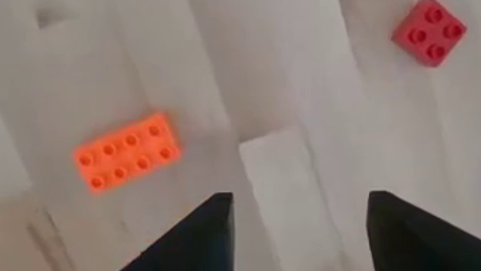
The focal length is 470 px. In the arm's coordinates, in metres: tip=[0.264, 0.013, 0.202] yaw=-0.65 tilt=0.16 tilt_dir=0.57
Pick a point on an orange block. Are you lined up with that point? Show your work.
Orange block: at (131, 152)
Going straight down, the gripper lands at: (248, 99)
Offset right in the picture: about -0.076 m
Offset up in the picture: about -0.032 m
Picture right, in the arm's axes = (cos(yaw), sin(yaw)) = (cos(-0.65), sin(-0.65)) = (0.796, -0.605)
Picture up, in the arm's axes = (-sin(yaw), cos(yaw)) = (0.605, 0.796)
Move = offset right * picture right + offset up * picture up = -0.076 * (0.796, -0.605) + (-0.032) * (0.605, 0.796) = (-0.080, 0.021) m
New position = tip + move = (0.264, 0.013) + (-0.080, 0.021) = (0.184, 0.034) m
Length of the move = sqrt((-0.080)^2 + 0.021^2) = 0.083 m
Lined up (within 0.02 m)? 0.083 >= 0.02, so no
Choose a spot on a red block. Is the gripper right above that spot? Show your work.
Red block: at (429, 32)
Going straight down, the gripper lands at: (248, 99)
Offset right in the picture: about 0.115 m
Offset up in the picture: about 0.044 m
Picture right, in the arm's axes = (cos(yaw), sin(yaw)) = (cos(-0.65), sin(-0.65)) = (0.796, -0.605)
Picture up, in the arm's axes = (-sin(yaw), cos(yaw)) = (0.605, 0.796)
Move = offset right * picture right + offset up * picture up = 0.115 * (0.796, -0.605) + 0.044 * (0.605, 0.796) = (0.118, -0.035) m
New position = tip + move = (0.264, 0.013) + (0.118, -0.035) = (0.382, -0.022) m
Length of the move = sqrt(0.118^2 + (-0.035)^2) = 0.123 m
Lined up (within 0.02 m)? 0.123 >= 0.02, so no
